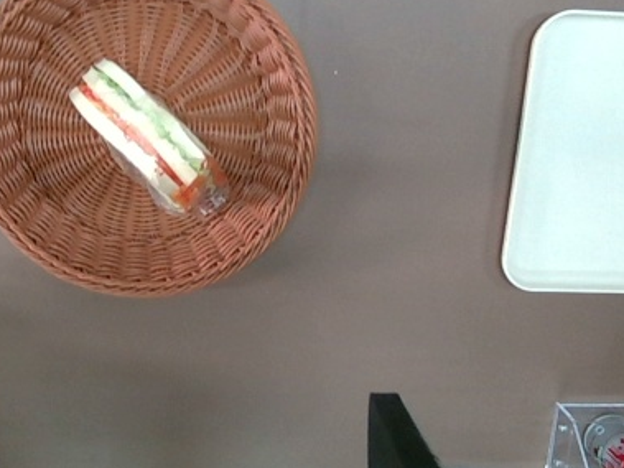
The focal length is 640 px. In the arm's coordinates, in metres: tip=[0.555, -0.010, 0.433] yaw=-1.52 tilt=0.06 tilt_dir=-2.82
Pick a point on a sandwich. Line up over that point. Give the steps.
Sandwich: at (183, 178)
Where the gripper would land: (197, 141)
Offset right in the image ≈ -0.010 m
Offset up in the image ≈ -0.023 m
Image right, in the arm's axes = (cos(yaw), sin(yaw)) = (cos(-1.52), sin(-1.52)) = (0.051, -0.999)
Image up, in the arm's axes = (-sin(yaw), cos(yaw)) = (0.999, 0.051)
Move = offset right * image right + offset up * image up = -0.010 * (0.051, -0.999) + (-0.023) * (0.999, 0.051) = (-0.023, 0.009) m
Goal = tip + move = (0.555, -0.010) + (-0.023, 0.009) = (0.532, -0.001) m
Length of the move = sqrt((-0.023)^2 + 0.009^2) = 0.025 m
Lined up to begin with (within 0.02 m)? 0.025 >= 0.02, so no
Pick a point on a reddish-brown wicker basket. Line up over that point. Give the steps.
Reddish-brown wicker basket: at (191, 30)
Where the gripper would land: (197, 141)
Offset right in the image ≈ -0.005 m
Offset up in the image ≈ 0.081 m
Image right, in the arm's axes = (cos(yaw), sin(yaw)) = (cos(-1.52), sin(-1.52)) = (0.051, -0.999)
Image up, in the arm's axes = (-sin(yaw), cos(yaw)) = (0.999, 0.051)
Move = offset right * image right + offset up * image up = -0.005 * (0.051, -0.999) + 0.081 * (0.999, 0.051) = (0.081, 0.009) m
Goal = tip + move = (0.555, -0.010) + (0.081, 0.009) = (0.636, -0.001) m
Length of the move = sqrt(0.081^2 + 0.009^2) = 0.081 m
Lined up to begin with (within 0.02 m)? 0.081 >= 0.02, so no
